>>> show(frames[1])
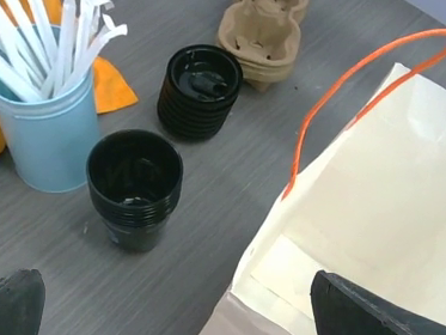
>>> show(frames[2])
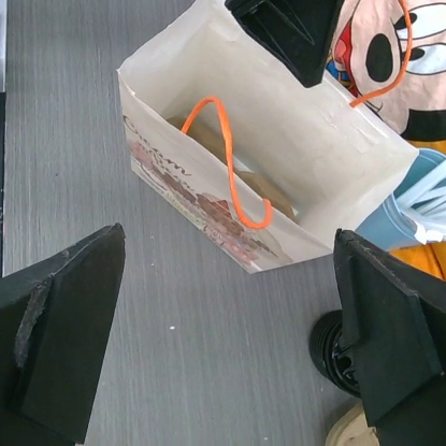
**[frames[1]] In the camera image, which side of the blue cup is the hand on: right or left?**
Right

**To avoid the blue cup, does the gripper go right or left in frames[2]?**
Left

